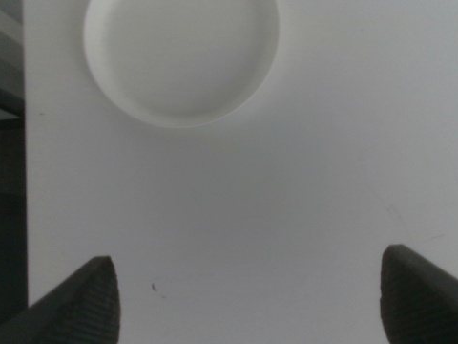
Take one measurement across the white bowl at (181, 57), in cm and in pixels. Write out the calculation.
Real size: about 17.6 cm
Edges: (88, 64), (271, 64)
Size in pixels = 271 - 88 = 183 px
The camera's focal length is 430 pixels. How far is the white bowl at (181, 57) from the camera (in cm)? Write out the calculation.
Depth = focal length * real size / size in pixels = 430 * 17.6 / 183 = 41.4 cm
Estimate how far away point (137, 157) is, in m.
0.407
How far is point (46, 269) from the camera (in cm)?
40.2
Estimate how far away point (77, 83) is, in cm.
42.7
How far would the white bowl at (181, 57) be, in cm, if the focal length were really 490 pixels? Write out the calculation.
Depth = focal length * real size / size in pixels = 490 * 17.6 / 183 = 47.1 cm
